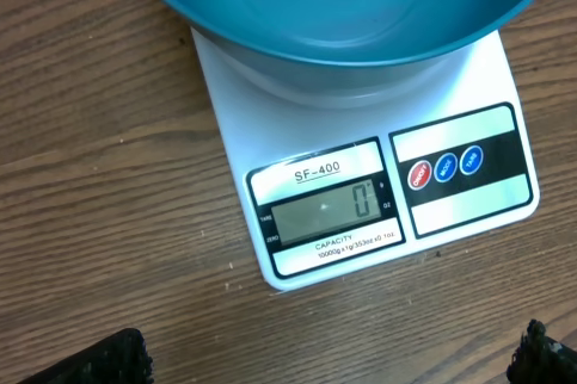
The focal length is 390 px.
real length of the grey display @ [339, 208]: 52 millimetres
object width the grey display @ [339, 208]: 19 millimetres
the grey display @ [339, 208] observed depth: 195 millimetres
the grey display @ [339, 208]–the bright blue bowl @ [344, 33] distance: 87 millimetres
